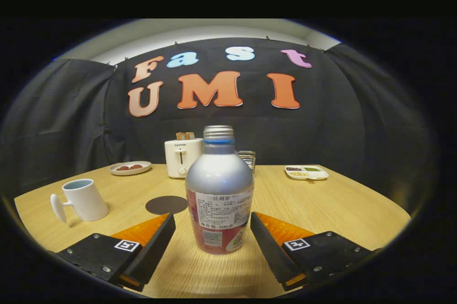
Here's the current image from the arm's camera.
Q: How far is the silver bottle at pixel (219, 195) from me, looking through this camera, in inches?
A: 5.3
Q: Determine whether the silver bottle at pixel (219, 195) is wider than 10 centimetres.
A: no
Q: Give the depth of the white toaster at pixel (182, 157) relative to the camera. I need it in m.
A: 0.541
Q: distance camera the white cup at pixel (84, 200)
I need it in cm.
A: 22.1
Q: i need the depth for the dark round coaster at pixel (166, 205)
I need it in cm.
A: 34.1
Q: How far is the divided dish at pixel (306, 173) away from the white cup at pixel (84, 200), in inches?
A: 27.9
